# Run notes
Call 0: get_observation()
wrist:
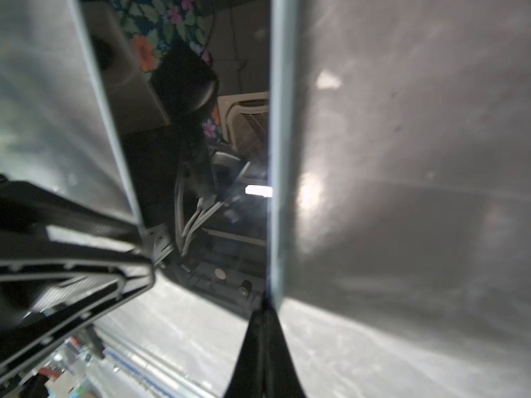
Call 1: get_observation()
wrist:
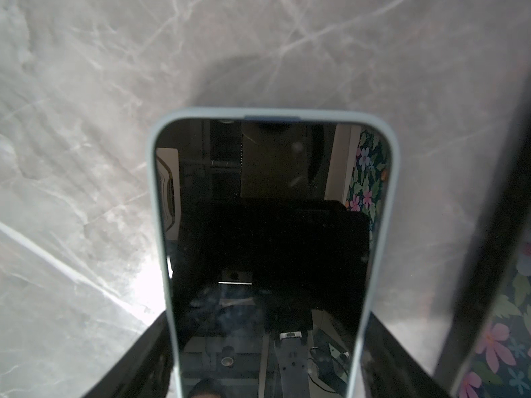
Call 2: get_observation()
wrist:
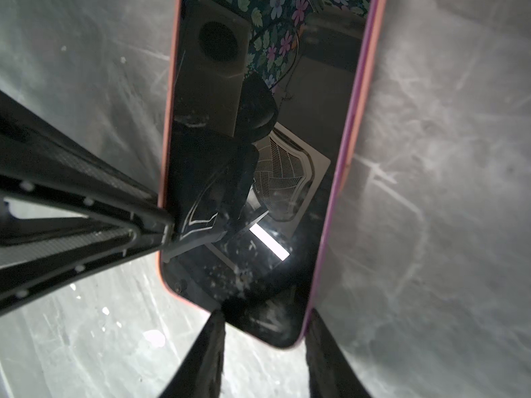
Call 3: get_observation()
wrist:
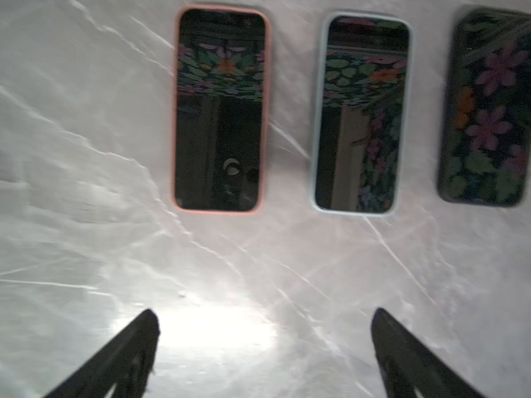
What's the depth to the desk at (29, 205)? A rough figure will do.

About 18 centimeters.

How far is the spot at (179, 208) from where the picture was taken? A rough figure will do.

About 19 centimeters.

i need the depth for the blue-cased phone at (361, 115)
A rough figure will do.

About 18 centimeters.

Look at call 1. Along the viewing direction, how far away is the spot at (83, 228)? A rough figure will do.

About 10 centimeters.

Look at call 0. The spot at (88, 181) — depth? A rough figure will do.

About 15 centimeters.

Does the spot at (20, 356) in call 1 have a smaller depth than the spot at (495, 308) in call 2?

No.

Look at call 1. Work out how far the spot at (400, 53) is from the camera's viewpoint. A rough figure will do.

About 7 centimeters.

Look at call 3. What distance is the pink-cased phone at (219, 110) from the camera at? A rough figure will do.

About 18 centimeters.

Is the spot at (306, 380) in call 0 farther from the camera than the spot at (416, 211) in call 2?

Yes.

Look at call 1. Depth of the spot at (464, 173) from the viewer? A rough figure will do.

About 8 centimeters.

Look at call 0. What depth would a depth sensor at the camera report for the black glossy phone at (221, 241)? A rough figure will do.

About 11 centimeters.

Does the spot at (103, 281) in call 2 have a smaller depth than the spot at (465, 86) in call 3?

Yes.

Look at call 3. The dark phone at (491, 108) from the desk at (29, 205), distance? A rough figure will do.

About 38 centimeters.

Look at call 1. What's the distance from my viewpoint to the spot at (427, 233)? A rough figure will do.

About 9 centimeters.

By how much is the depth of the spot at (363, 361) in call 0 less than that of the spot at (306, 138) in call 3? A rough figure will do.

9 centimeters.

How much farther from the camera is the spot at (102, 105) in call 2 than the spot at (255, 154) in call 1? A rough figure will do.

3 centimeters.

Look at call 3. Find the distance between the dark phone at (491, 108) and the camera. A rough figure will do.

About 19 centimeters.

